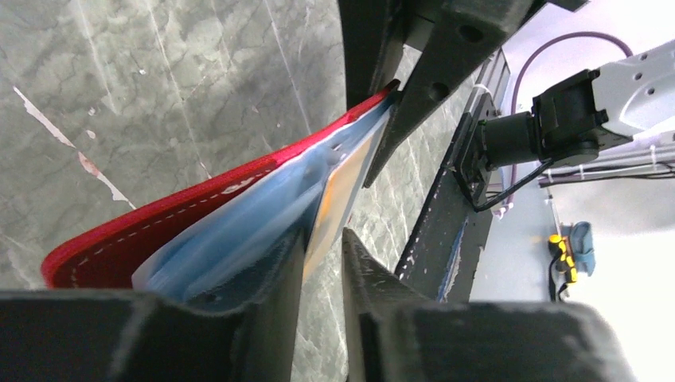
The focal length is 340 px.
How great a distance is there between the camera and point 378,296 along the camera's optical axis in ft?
0.25

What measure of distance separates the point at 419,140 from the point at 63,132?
0.28 metres

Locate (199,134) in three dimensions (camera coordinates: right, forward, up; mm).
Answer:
(-66, 165, 28)

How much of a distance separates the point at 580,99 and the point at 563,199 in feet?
2.12

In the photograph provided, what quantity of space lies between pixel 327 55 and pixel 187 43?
108 millimetres

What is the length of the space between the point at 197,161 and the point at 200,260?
83mm

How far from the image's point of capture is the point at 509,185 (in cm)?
48.2

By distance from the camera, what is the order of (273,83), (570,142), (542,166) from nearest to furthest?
(273,83) → (570,142) → (542,166)

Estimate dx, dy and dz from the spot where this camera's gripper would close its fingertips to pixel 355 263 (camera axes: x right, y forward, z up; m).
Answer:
(0.011, -0.050, -0.003)

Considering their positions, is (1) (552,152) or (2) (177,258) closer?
(2) (177,258)

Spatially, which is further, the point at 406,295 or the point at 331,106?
the point at 331,106

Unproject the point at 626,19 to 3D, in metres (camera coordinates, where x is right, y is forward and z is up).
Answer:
(0.442, 0.518, 0.264)

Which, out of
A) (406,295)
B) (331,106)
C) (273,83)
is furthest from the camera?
(331,106)

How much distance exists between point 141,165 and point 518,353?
15.2 cm

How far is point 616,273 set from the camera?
89.8 centimetres

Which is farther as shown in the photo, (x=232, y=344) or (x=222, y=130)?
(x=222, y=130)

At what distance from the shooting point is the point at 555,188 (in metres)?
0.84

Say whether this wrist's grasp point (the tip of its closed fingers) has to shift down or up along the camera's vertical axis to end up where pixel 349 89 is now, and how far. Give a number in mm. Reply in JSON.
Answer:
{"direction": "up", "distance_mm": 64}

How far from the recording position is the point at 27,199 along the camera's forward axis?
115 mm

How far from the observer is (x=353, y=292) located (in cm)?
7.9

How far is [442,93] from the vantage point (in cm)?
13.4

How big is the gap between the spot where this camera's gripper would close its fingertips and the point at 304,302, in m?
0.07

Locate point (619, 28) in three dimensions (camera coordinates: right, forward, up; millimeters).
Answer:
(440, 528, 256)

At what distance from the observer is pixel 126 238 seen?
0.263 feet

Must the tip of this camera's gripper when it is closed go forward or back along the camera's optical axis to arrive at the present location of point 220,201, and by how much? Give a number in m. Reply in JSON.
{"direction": "back", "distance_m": 0.055}

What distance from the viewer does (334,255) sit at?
225 mm

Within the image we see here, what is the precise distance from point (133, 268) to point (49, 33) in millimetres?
105
